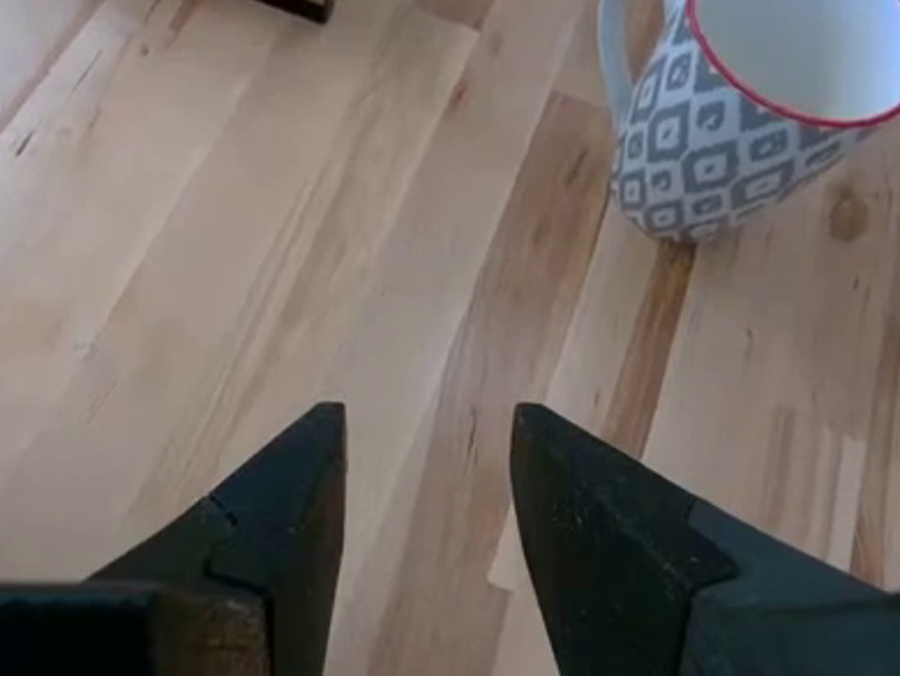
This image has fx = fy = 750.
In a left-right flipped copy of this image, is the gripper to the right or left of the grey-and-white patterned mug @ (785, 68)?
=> right
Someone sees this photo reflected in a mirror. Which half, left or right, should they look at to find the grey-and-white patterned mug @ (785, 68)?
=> left
